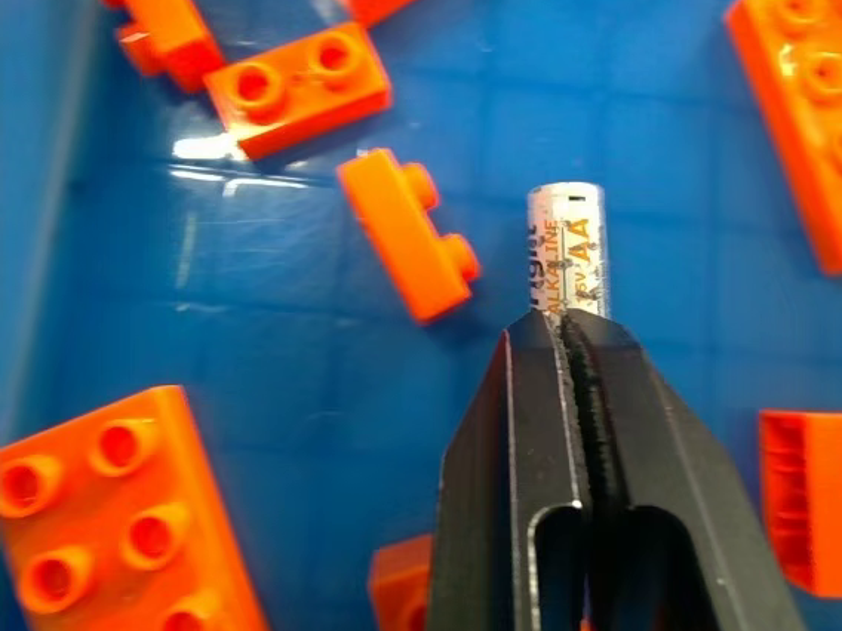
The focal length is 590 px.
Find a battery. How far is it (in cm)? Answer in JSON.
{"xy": [568, 255], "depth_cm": 10.7}
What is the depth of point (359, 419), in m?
0.112
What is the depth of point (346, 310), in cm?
11.5
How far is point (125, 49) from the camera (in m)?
0.109
